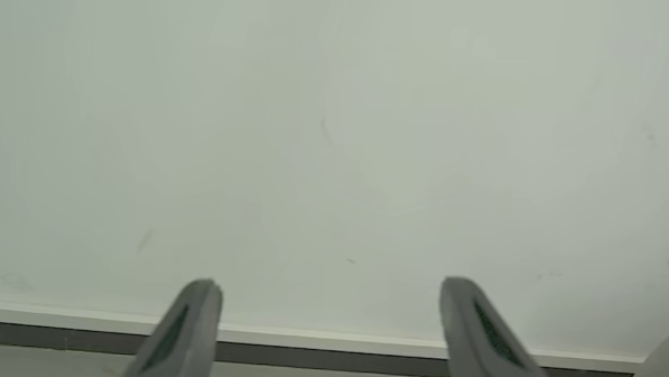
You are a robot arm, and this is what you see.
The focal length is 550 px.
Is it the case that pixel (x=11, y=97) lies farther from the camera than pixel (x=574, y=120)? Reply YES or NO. NO
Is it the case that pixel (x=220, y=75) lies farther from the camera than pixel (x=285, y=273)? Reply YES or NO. NO
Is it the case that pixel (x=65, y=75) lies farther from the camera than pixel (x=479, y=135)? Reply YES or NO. NO
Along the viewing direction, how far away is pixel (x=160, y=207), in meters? 0.64 metres
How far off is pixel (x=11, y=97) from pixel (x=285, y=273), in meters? 0.37 metres
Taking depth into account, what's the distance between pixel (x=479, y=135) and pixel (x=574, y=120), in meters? 0.12 metres
